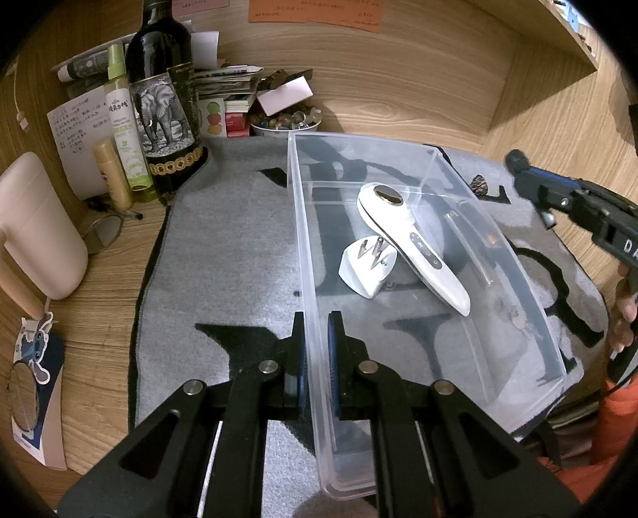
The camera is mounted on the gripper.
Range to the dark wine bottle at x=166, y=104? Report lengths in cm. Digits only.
15.9
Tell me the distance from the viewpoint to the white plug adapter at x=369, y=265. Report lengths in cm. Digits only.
17.4
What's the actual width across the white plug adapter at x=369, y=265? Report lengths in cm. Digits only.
3.7
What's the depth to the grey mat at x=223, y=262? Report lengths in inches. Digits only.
7.9
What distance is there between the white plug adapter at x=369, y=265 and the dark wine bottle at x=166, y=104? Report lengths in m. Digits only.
0.230
